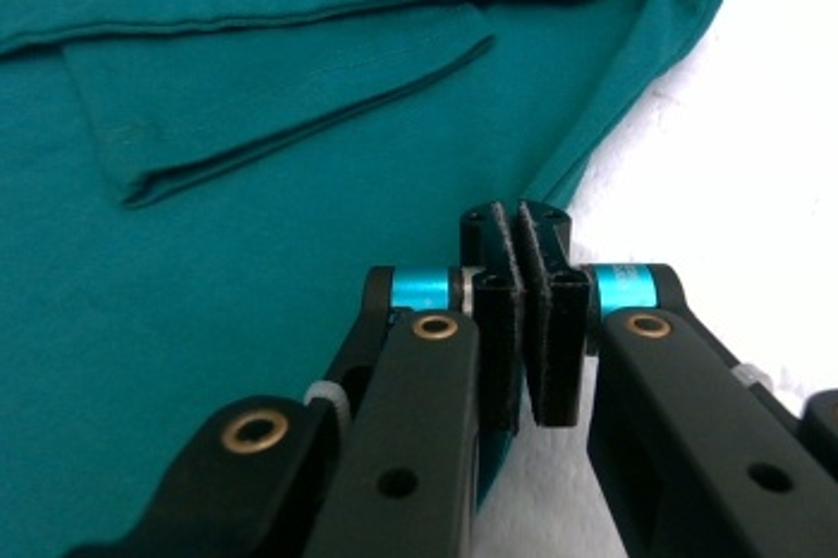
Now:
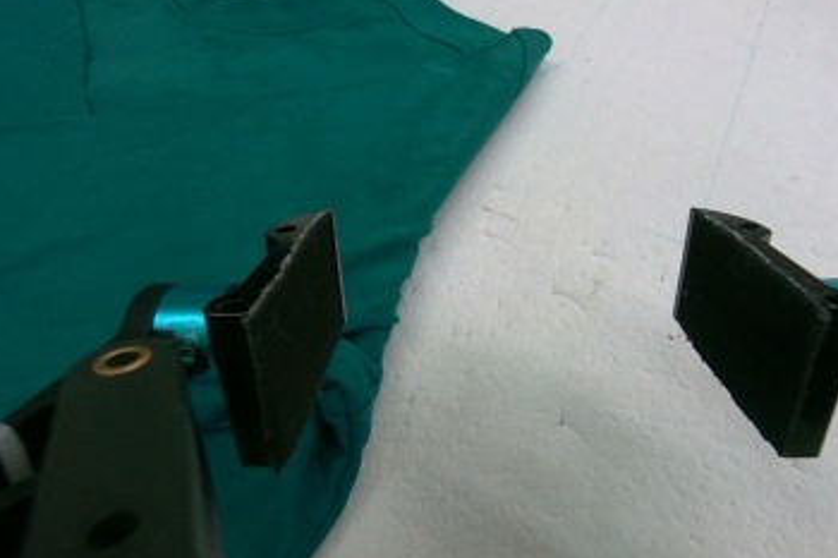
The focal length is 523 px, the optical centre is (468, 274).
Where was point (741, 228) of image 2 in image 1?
on the gripper
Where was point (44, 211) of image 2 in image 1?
[100, 91]
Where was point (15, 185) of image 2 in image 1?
[60, 56]
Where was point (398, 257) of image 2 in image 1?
[556, 163]
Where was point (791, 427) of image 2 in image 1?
on the gripper
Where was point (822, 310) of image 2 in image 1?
on the gripper
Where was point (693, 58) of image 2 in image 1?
out of view
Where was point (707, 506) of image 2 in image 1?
out of view
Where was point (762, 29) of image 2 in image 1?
out of view
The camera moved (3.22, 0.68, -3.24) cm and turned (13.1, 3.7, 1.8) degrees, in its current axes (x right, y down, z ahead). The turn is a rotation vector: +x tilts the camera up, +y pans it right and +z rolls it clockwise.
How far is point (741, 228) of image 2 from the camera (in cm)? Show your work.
Match in image 1: it moves with the camera, so can't triangulate
Estimated depth: about 9.2 cm
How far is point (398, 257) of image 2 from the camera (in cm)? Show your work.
Match in image 1: (556, 163)
Lens distortion: small
With the camera's turn undone = (556, 163) rotated by (-13.1, -3.7, -1.8) degrees = (518, 283)
Parallax in x = 518 - 398 = 120 px
Pixels from centre = 518 - 468 = 50 px
Depth = (focal length * move right - pixels from centre * move ahead) / parallax = (523 * 3.22 - 50 * (-3.24)) / 120 = (1684.06 - (-162)) / 120 = 1846.06 / 120 = 15.4 cm
